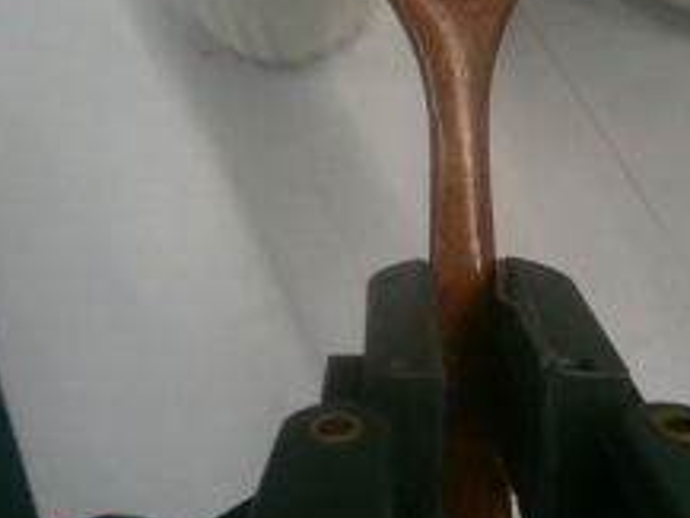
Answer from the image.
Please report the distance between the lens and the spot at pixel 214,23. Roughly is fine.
Around 23 centimetres
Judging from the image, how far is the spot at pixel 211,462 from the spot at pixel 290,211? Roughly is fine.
Around 8 centimetres
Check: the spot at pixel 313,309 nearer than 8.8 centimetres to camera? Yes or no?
No
